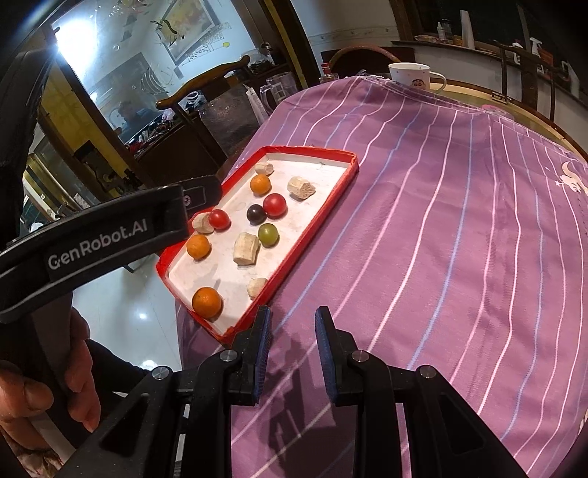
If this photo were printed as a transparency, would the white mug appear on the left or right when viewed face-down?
Left
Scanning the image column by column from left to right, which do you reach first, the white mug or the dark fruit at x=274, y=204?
The dark fruit
